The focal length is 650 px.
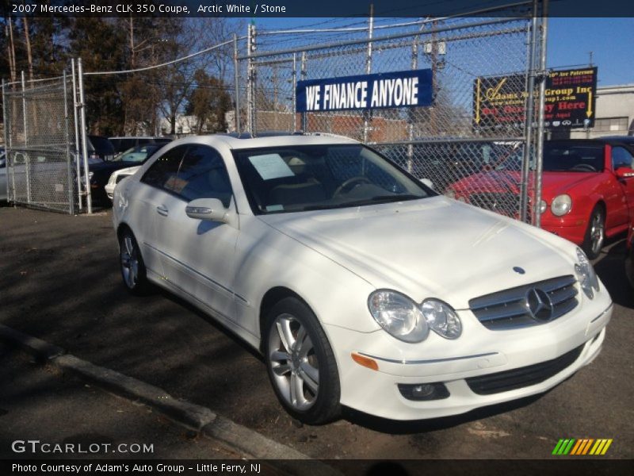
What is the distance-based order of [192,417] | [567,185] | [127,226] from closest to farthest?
[192,417]
[127,226]
[567,185]

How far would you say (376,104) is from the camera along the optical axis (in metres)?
7.79

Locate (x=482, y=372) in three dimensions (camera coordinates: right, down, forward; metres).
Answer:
(0.81, 0.66, 3.18)

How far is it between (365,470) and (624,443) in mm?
1391

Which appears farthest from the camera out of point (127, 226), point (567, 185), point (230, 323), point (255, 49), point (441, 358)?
point (255, 49)

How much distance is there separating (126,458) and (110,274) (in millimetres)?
4160

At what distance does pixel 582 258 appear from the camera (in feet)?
13.3

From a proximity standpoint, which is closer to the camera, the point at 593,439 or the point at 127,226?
the point at 593,439

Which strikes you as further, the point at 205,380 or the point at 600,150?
the point at 600,150

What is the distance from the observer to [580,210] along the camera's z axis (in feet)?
24.2

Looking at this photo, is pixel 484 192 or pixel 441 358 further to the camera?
pixel 484 192

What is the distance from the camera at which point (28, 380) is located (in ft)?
14.6

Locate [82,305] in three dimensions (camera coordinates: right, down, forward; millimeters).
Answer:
(-2217, 632, 6160)

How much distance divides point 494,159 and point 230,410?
4.36m

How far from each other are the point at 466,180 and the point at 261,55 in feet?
11.4

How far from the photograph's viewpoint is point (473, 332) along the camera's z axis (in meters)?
3.21

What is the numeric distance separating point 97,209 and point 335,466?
10959 mm

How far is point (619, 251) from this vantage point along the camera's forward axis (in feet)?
27.3

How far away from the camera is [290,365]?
146 inches

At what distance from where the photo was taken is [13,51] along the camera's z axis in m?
33.2

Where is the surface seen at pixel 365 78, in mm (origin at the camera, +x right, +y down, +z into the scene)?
(587, -1915, 7867)

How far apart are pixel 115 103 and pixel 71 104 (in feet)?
84.8

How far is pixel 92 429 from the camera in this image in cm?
372
